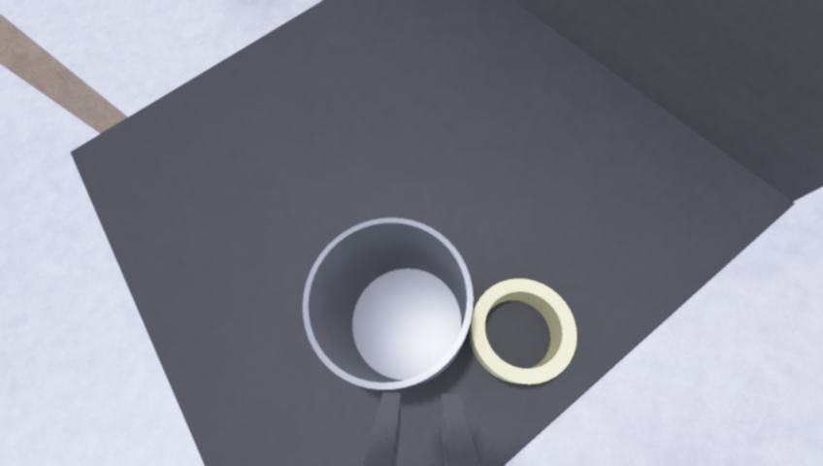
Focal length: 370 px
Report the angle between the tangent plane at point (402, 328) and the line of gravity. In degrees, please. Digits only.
90
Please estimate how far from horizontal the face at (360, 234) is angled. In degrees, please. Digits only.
89
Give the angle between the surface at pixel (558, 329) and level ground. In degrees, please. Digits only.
89
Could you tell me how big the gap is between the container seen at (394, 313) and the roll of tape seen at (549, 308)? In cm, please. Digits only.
0.4
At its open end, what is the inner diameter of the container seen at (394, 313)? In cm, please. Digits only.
12.9
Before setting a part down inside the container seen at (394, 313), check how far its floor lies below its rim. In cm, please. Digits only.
14.1
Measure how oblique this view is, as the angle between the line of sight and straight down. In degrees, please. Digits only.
22
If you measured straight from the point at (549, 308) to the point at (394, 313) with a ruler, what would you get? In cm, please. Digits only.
17.2
